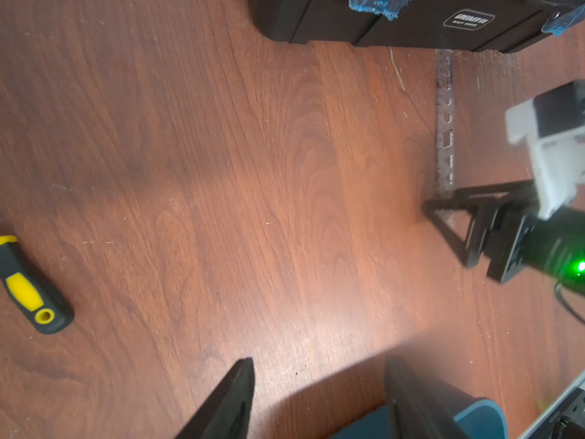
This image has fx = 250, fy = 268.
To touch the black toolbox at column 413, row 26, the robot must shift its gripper 3.4 inches to the right, 5.5 inches up and 8.9 inches forward.
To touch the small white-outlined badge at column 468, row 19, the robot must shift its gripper 5.7 inches to the right, 5.7 inches up and 9.3 inches forward.
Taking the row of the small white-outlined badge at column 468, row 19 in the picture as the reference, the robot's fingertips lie below it.
